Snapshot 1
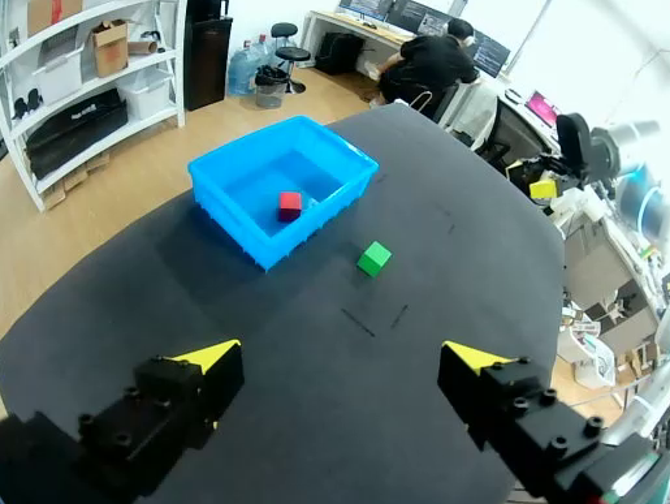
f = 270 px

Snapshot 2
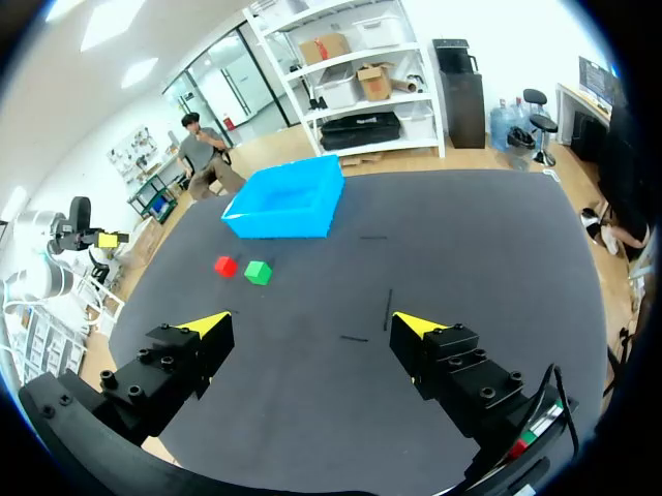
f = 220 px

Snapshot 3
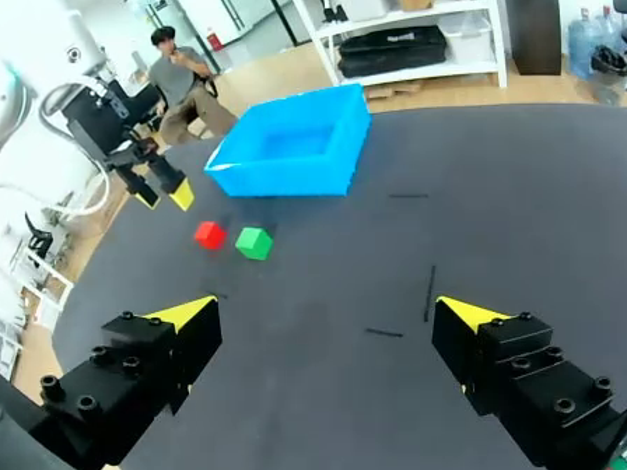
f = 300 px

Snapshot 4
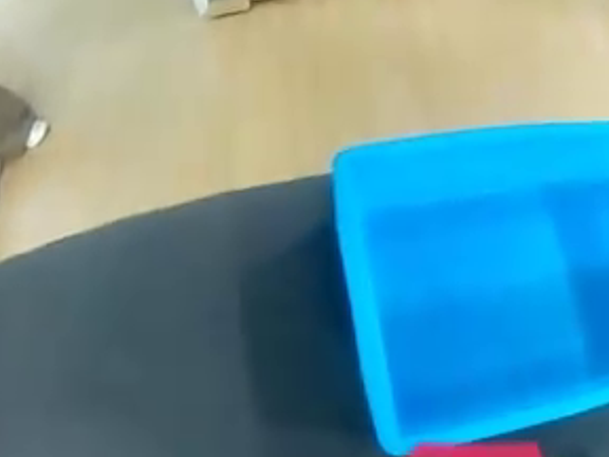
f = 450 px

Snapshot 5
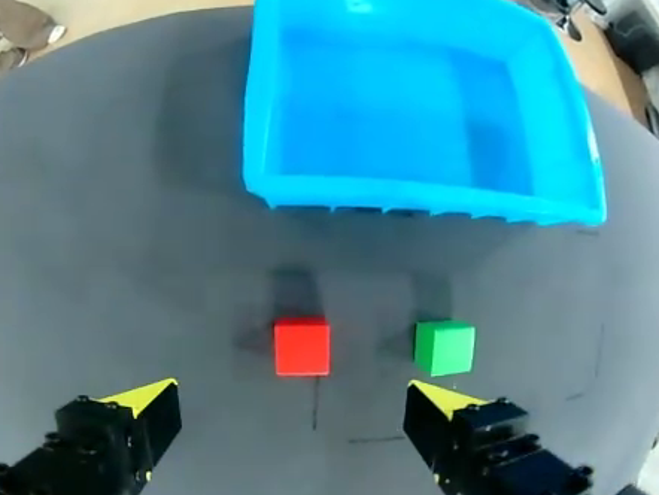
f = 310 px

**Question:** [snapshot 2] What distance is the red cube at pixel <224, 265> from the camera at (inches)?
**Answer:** 15.8 inches

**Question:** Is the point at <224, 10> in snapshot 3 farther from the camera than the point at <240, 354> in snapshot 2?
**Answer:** yep

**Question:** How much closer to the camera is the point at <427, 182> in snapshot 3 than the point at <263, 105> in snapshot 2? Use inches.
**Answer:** 116.5 inches

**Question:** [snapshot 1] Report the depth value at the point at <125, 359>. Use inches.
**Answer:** 8.5 inches

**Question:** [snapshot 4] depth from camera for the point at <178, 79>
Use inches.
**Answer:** 57.7 inches

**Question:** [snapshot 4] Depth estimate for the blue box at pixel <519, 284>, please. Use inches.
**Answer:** 10.6 inches

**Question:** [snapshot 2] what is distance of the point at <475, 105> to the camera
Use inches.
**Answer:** 44.9 inches

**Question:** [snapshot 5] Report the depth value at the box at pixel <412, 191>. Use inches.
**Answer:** 5.3 inches

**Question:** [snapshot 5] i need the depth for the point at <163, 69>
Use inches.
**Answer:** 7.7 inches

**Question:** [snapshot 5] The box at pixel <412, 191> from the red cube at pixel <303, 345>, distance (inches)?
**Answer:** 3.9 inches

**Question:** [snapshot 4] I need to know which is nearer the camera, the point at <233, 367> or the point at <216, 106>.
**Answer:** the point at <233, 367>

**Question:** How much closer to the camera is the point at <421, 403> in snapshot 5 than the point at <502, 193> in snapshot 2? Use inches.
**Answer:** 8.0 inches

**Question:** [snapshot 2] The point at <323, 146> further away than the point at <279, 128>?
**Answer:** nope

